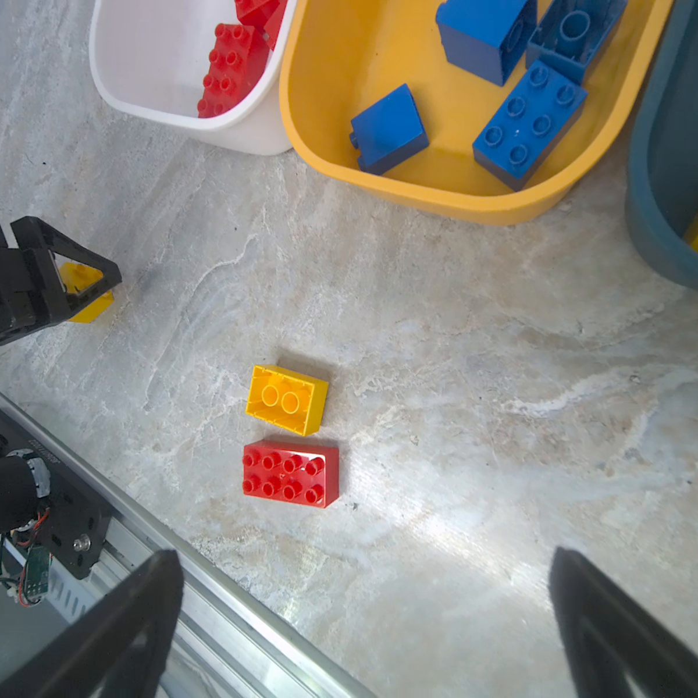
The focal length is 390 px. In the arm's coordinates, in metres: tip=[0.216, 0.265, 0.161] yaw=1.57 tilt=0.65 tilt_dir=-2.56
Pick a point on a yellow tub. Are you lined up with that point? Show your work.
Yellow tub: at (362, 47)
Spot straight below the gripper: (459, 453)
Error right in the image ≈ -0.050 m
Error up in the image ≈ 0.233 m
Image right, in the arm's axes = (cos(yaw), sin(yaw)) = (cos(1.57), sin(1.57)) = (0.001, 1.000)
Image up, in the arm's axes = (-sin(yaw), cos(yaw)) = (-1.000, 0.001)
Move = error right · image right + error up · image up = -0.050 · (0.001, 1.000) + 0.233 · (-1.000, 0.001) = (-0.233, -0.050) m
New position = tip + move = (0.216, 0.265) + (-0.233, -0.050) = (-0.017, 0.215) m
Distance to move = √((-0.233)² + (-0.050)²) = 0.238 m
Lined up (within 0.02 m)? 0.238 ≥ 0.02, so no
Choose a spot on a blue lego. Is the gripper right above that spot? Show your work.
Blue lego: at (541, 110)
Spot straight below the gripper: (459, 453)
Error right in the image ≈ 0.048 m
Error up in the image ≈ 0.168 m
Image right, in the arm's axes = (cos(yaw), sin(yaw)) = (cos(1.57), sin(1.57)) = (0.001, 1.000)
Image up, in the arm's axes = (-sin(yaw), cos(yaw)) = (-1.000, 0.001)
Move = error right · image right + error up · image up = 0.048 · (0.001, 1.000) + 0.168 · (-1.000, 0.001) = (-0.168, 0.048) m
New position = tip + move = (0.216, 0.265) + (-0.168, 0.048) = (0.048, 0.313) m
Distance to move = √((-0.168)² + 0.048²) = 0.175 m
Lined up (within 0.02 m)? 0.175 ≥ 0.02, so no
